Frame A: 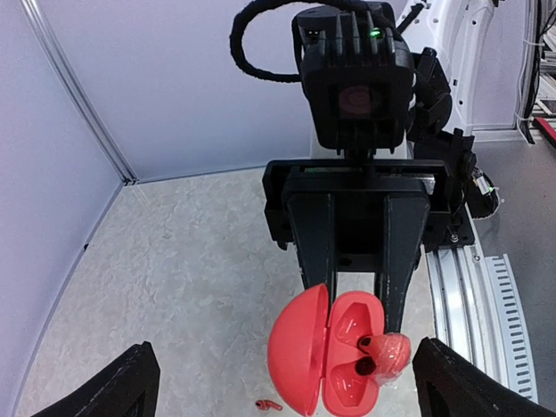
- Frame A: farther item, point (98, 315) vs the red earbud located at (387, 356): Point (98, 315).
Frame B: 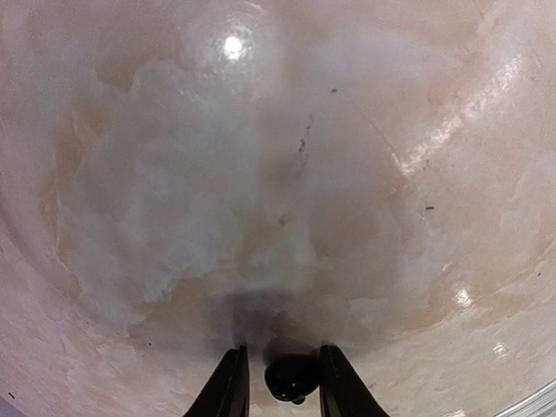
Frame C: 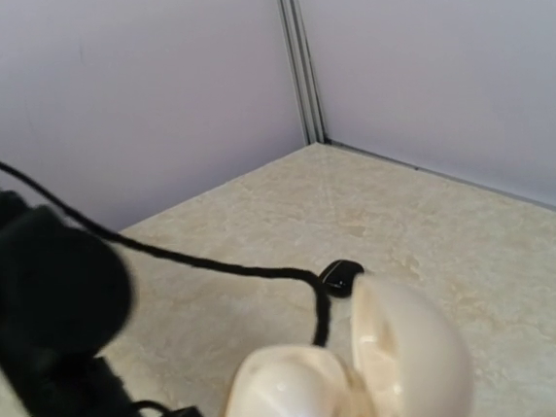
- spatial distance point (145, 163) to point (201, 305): 37.8 cm.
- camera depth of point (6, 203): 27.0 cm.
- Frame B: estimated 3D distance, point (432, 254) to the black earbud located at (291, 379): 6.0 cm.
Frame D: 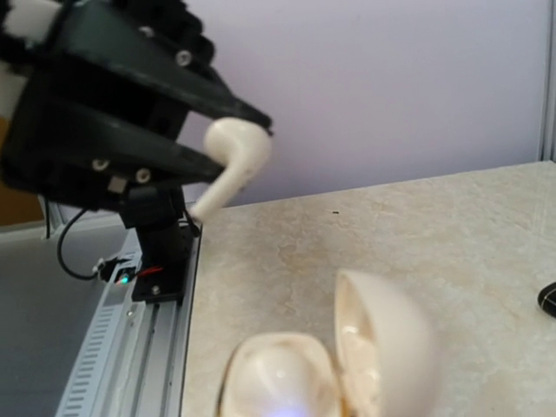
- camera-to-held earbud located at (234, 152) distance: 12.3 cm.
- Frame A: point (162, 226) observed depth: 62.1 cm.
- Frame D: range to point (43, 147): 15.1 cm.
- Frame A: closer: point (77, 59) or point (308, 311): Point (308, 311).
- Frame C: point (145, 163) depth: 87.8 cm.
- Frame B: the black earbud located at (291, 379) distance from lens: 9.0 cm.
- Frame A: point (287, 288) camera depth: 45.1 cm.
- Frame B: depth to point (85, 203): 7.4 cm.
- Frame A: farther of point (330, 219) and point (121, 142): Point (121, 142).
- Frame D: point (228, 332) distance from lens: 48.9 cm.
